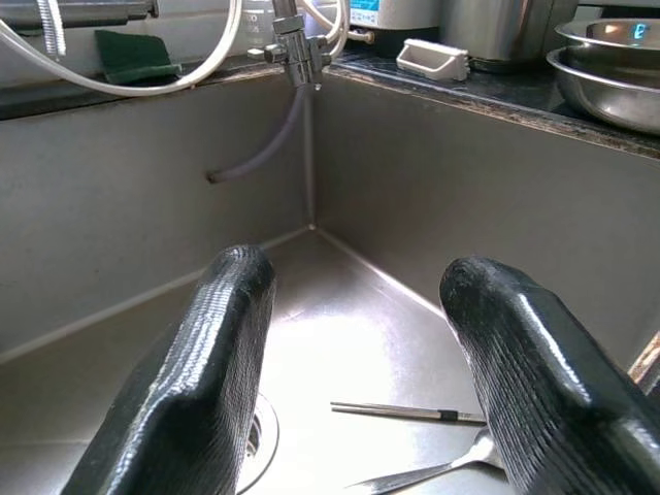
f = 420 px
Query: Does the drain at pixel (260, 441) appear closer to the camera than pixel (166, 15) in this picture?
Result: yes
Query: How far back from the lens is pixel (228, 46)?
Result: approx. 42.9 cm
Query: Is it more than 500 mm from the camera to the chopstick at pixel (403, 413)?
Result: no
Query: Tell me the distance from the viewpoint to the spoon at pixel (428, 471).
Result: approx. 33.4 cm
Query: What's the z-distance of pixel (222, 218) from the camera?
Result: approx. 51.0 cm
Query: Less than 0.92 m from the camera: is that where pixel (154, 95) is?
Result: yes
